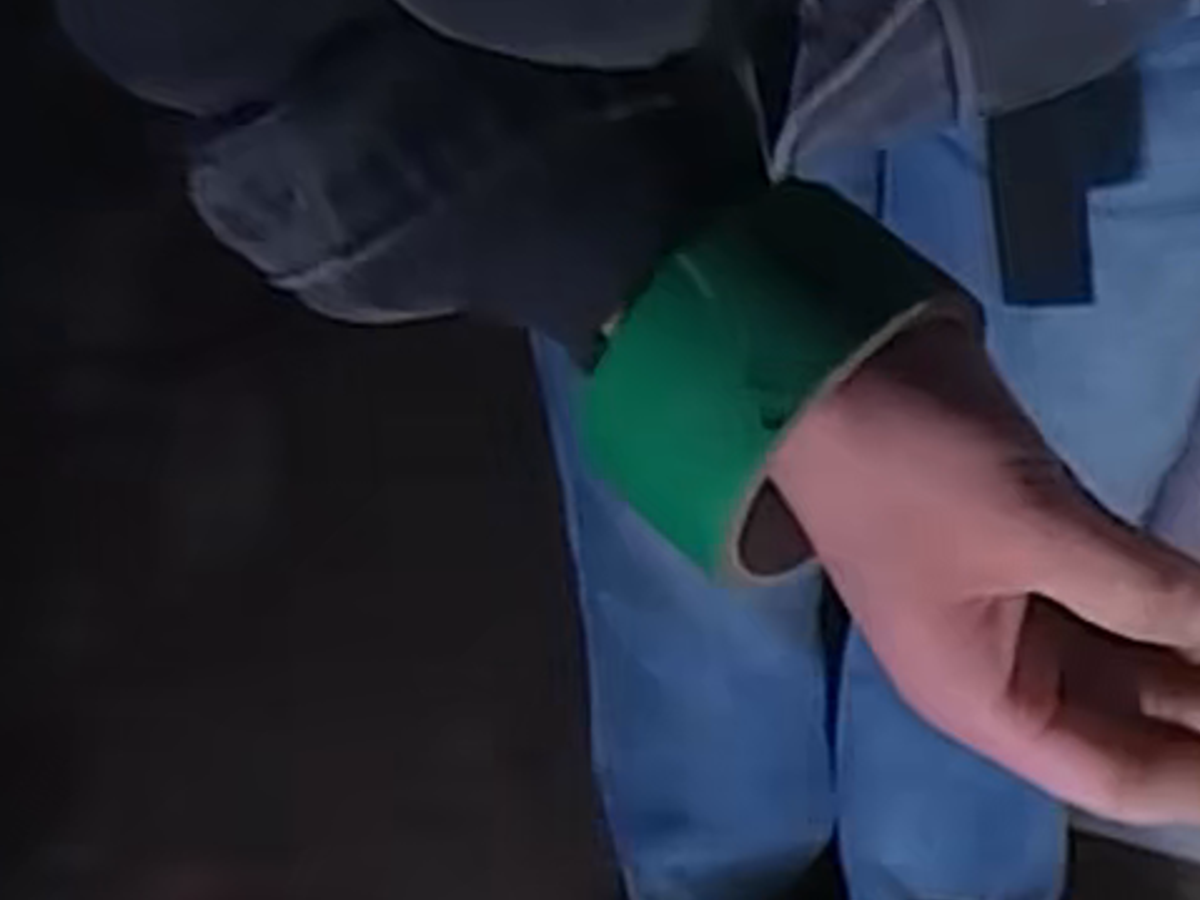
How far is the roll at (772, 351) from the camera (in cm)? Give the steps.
Edge pixels: (877, 220), (636, 516)
Real size ≈ 8.5 cm
Size in the image = √((877 - 636)² + (516 - 220)²) = 382 px
Focal length ≈ 1780 px
Distance = focal length × real size / size in the image = 1780 × 8.5 / 382 = 39.6 cm
